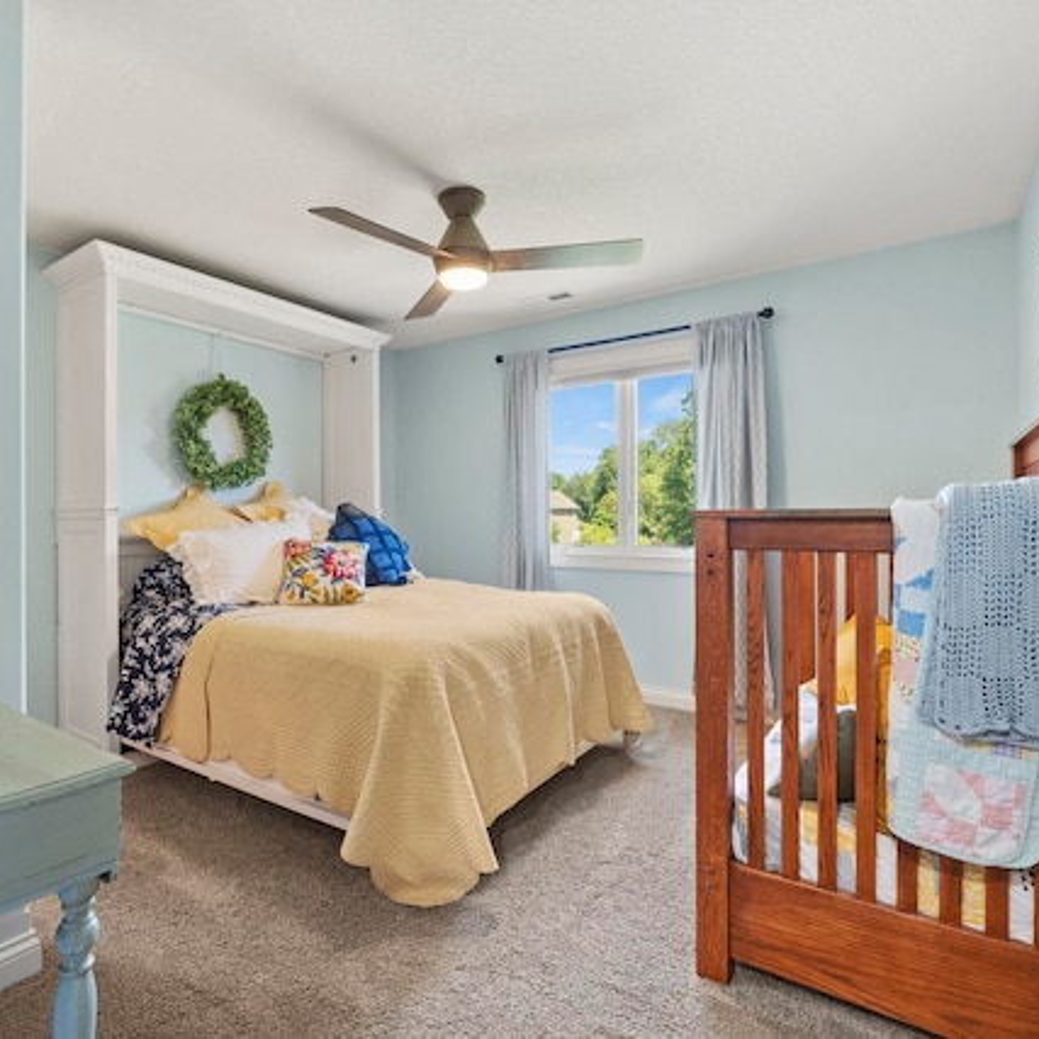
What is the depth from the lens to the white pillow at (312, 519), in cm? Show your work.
Edges: (285, 504), (330, 530)
Real size parallel to the image plane ≈ 30.3 cm
Apparent size = √((330 − 285)² + (530 − 504)²) = 52 px
Focal length ≈ 680 px
Distance from the camera = focal length × real size ÷ apparent size = 680 × 30.3 ÷ 52 = 396.2 cm
